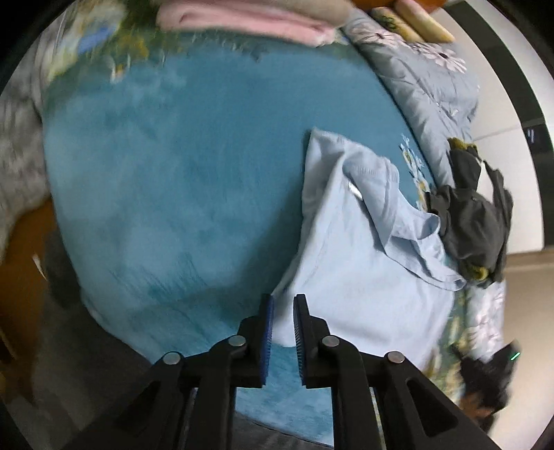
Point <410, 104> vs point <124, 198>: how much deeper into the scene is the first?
206 mm
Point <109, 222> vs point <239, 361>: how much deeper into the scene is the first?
50 mm
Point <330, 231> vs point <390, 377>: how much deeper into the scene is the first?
143 mm
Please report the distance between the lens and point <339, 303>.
198 mm
